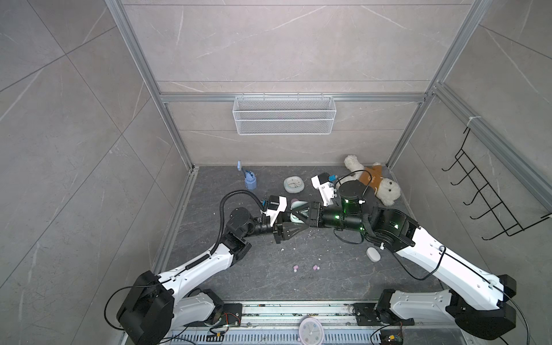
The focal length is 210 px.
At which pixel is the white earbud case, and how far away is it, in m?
(372, 255), 0.864 m
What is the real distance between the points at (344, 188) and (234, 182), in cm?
80.3
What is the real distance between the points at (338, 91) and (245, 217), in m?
0.708
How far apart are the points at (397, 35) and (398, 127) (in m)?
0.428
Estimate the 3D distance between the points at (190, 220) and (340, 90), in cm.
91.5
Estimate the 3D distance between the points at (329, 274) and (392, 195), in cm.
50.9
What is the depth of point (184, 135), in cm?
111.9
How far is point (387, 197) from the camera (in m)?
1.039
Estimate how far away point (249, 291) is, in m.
0.807
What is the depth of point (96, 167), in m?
0.637
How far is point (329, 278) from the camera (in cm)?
83.3
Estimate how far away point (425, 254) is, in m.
0.414
